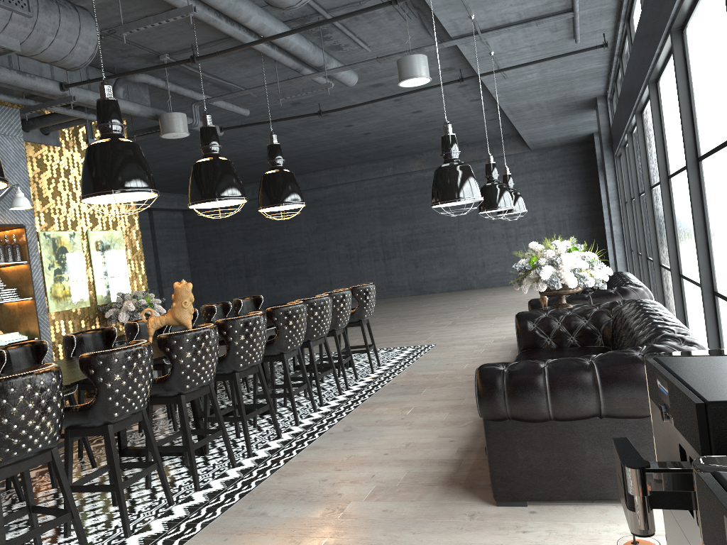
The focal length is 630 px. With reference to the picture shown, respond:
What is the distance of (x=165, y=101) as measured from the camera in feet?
33.5

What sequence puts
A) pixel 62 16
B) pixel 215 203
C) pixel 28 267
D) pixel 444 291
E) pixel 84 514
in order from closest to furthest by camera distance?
pixel 84 514, pixel 62 16, pixel 215 203, pixel 28 267, pixel 444 291

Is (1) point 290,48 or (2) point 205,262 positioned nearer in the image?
(1) point 290,48

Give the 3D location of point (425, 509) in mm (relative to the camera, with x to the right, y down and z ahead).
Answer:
(346, 1358, 3507)

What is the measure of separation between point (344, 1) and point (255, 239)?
14873 millimetres

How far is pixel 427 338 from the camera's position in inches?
396

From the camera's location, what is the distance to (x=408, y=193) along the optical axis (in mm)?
19554

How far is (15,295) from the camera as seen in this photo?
7527 mm

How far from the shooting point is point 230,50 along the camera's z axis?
5952 millimetres

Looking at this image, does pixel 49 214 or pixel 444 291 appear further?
pixel 444 291

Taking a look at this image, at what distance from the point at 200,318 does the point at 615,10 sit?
17.5m

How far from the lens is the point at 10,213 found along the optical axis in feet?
24.8

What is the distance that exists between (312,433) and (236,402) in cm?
73

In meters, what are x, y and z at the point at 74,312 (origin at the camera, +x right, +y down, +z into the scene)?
(-3.98, 0.64, 8.66)

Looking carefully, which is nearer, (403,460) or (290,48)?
(403,460)

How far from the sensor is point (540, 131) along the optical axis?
48.7 feet

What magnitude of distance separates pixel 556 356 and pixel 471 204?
1439cm

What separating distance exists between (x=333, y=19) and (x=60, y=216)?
514 centimetres

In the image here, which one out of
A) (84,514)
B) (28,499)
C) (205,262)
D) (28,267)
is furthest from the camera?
(205,262)

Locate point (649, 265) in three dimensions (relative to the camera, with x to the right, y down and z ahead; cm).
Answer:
(384, -1, 843)

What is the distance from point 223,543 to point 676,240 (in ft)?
14.6

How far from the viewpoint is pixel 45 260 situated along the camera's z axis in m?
8.25

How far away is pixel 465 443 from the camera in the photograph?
180 inches
